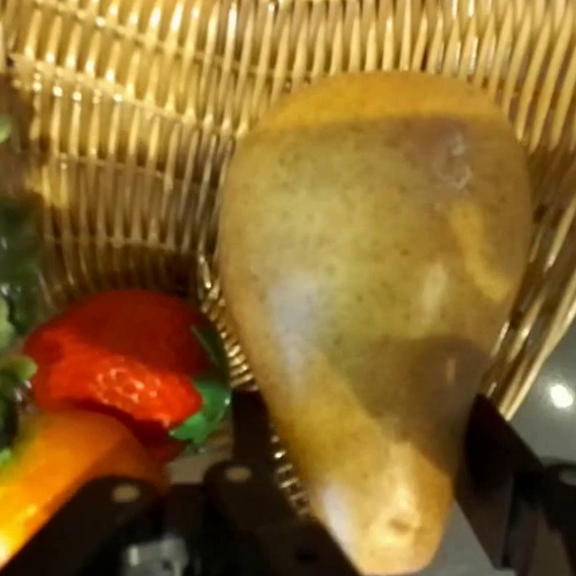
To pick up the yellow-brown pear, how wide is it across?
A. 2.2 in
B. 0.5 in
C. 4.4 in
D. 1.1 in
A

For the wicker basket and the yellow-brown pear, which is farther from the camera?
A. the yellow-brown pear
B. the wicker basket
B

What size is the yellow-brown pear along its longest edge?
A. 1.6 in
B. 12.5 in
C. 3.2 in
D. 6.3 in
C

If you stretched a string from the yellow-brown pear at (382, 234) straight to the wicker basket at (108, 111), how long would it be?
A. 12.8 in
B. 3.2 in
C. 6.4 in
B

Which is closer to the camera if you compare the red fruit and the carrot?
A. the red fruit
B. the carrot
B

